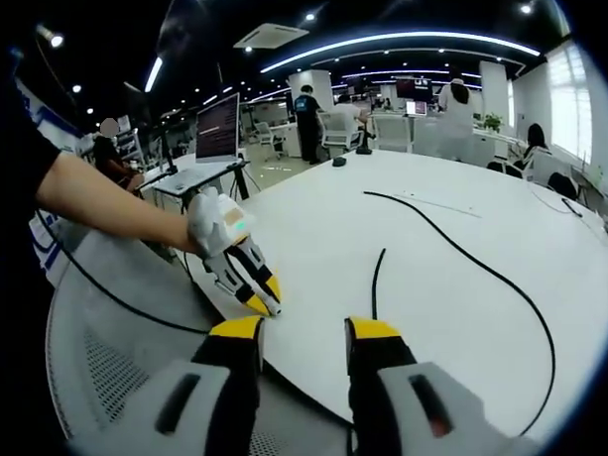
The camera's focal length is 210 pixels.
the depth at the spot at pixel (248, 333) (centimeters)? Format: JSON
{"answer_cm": 8.6}

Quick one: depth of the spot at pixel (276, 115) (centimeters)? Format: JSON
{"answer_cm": 526.8}

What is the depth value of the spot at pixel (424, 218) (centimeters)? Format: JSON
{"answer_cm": 47.5}

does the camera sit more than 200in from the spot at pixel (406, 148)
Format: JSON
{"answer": false}

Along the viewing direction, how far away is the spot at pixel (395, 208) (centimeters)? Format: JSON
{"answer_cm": 53.7}

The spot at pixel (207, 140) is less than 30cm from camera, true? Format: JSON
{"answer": false}

